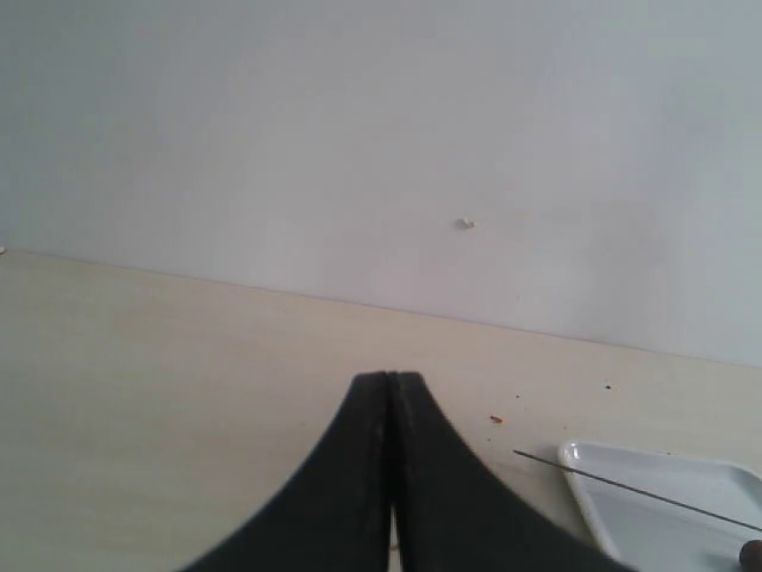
Query: If you stood in front of the camera looking at it, would the metal skewer near [610, 482] be on your right?
Result: no
Query: Which half of the photo would you search to find the part of the white tray near [651, 535], right or left?
Result: right
